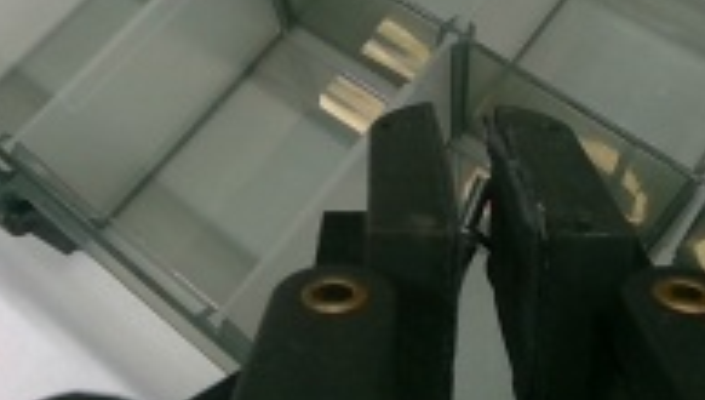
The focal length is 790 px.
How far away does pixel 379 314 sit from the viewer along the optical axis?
0.067 metres

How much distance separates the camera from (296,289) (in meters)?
0.071

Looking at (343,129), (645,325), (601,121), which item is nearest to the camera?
(645,325)

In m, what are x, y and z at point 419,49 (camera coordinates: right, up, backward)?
(0.013, 0.029, -0.148)

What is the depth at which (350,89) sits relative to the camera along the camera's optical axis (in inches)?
6.95

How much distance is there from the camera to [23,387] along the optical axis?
0.163 meters

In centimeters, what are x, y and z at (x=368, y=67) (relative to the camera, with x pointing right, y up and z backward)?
(0.4, 3.0, -17.6)

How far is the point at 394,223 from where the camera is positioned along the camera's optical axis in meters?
0.075

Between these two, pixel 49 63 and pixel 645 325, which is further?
pixel 49 63

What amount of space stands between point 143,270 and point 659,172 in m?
0.083

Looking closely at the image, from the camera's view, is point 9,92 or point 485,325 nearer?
point 485,325

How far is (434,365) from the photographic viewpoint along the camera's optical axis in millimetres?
77

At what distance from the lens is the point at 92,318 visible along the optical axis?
16.6cm

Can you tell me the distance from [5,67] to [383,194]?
0.139 m

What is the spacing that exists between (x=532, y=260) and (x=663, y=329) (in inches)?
0.56

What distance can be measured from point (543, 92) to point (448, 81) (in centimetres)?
2.0

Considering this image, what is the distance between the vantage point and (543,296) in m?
0.074

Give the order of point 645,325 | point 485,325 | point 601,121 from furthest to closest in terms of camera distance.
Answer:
point 485,325, point 601,121, point 645,325

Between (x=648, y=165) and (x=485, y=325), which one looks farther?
(x=485, y=325)

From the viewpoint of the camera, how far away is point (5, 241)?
0.174 metres

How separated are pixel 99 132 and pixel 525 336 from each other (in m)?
0.099

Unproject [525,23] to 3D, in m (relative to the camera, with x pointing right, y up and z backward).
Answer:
(0.037, 0.038, -0.164)
